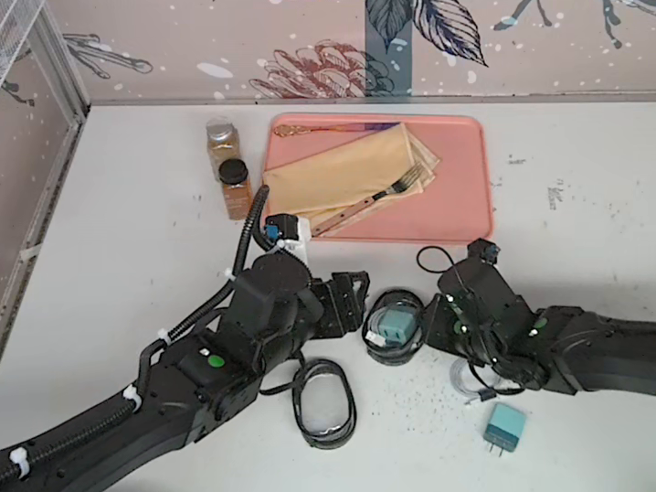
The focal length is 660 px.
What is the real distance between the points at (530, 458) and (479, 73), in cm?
67.0
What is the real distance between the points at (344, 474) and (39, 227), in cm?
64.9
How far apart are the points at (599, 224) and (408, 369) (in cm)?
39.6
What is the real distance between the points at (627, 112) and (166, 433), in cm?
99.6
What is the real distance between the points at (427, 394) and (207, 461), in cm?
29.5
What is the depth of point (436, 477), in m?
0.83
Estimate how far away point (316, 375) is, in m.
0.89
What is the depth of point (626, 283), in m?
0.99
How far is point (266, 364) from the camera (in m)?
0.65
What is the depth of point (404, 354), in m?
0.88
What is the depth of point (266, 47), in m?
1.19
